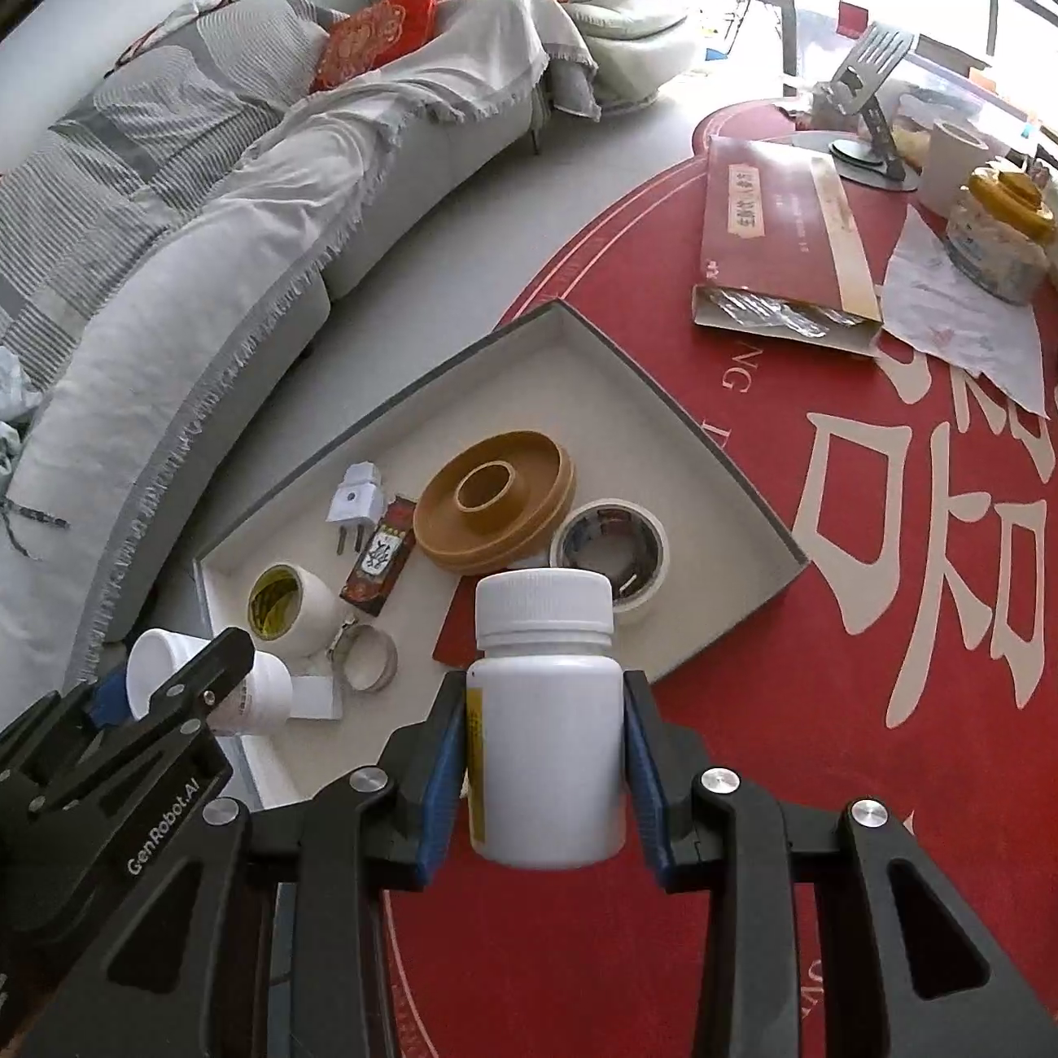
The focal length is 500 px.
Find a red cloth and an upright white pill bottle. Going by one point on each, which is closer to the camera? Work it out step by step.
Red cloth: at (906, 732), depth ≈ 18.3 cm
Upright white pill bottle: at (544, 717), depth ≈ 9.5 cm
Depths: 9.5 < 18.3
Closer: upright white pill bottle
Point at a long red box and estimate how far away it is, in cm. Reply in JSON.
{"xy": [776, 237], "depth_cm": 27.6}
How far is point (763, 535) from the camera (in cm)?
21.3
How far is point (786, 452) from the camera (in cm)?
24.5
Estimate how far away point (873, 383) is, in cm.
24.7
